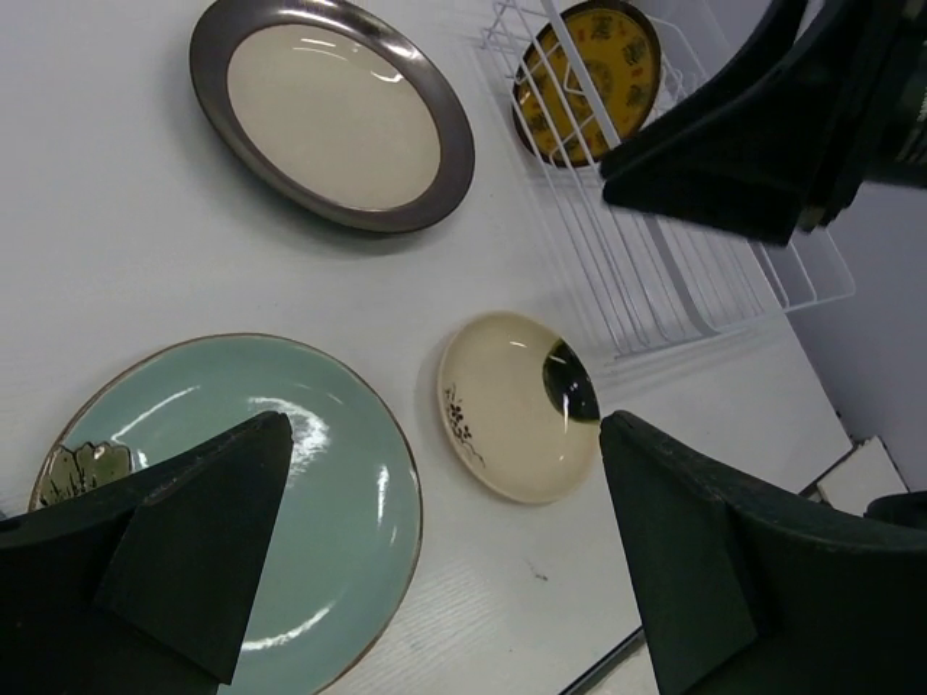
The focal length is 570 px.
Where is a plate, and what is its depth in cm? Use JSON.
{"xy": [516, 394], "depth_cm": 45.0}
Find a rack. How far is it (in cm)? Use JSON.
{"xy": [687, 303], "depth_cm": 44.2}
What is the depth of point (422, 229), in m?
0.43
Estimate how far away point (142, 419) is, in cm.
29.7
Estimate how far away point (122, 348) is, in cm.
31.2
